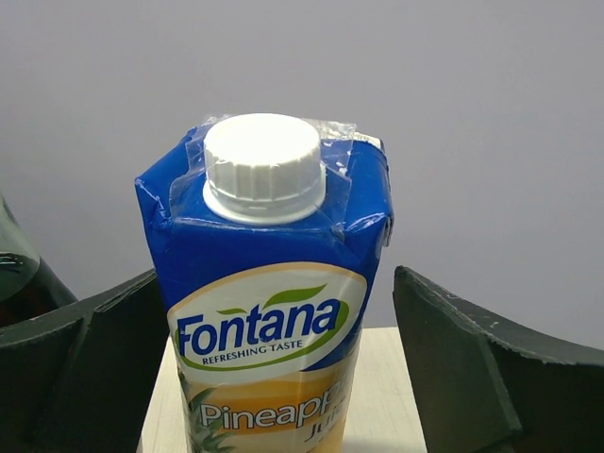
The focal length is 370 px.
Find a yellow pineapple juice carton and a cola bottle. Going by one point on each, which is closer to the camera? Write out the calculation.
Yellow pineapple juice carton: at (267, 208), depth ~ 8.6 cm
Cola bottle: at (32, 292), depth ~ 10.7 cm
Comparison: 8.6 < 10.7
Closer to the camera: yellow pineapple juice carton
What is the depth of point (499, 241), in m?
0.415
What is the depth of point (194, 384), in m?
0.113
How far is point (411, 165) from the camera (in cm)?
38.0
